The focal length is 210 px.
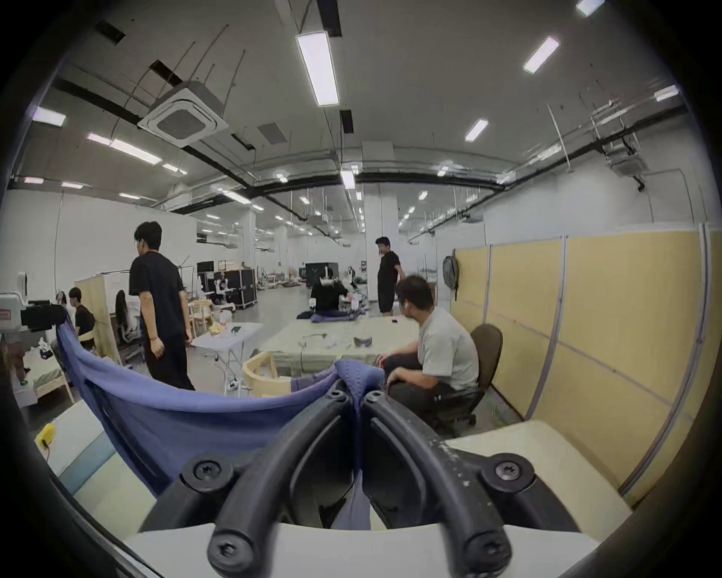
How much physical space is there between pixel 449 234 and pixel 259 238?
7.18 m

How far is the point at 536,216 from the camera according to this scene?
4.68 meters

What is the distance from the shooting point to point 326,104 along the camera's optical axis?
2071mm

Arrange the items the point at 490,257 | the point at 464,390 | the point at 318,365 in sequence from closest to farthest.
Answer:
the point at 464,390 < the point at 318,365 < the point at 490,257

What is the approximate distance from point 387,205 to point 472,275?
14.877ft

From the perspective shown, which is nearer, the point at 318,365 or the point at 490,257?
the point at 318,365

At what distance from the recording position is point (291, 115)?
13.584ft

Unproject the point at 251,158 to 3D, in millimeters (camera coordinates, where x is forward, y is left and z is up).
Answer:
(5845, 3811, 4511)

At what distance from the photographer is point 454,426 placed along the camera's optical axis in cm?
119.0

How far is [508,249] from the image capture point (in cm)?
157.0

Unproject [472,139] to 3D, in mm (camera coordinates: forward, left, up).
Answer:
(5053, -3500, 4756)

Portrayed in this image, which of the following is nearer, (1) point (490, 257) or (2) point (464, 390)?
(2) point (464, 390)

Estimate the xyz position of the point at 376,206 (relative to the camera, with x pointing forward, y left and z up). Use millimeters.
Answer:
(6122, -472, 2522)

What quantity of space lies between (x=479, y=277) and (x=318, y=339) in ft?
5.95

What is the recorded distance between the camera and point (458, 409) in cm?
101.0

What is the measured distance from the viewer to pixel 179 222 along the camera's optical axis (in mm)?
4463

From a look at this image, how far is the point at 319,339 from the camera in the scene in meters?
2.02

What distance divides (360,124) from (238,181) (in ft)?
12.21

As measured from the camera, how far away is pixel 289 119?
14.118ft

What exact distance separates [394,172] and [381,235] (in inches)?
73.40

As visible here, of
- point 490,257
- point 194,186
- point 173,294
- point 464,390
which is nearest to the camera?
point 464,390

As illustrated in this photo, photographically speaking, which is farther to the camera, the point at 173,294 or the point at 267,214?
the point at 267,214

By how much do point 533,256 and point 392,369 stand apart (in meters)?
1.32
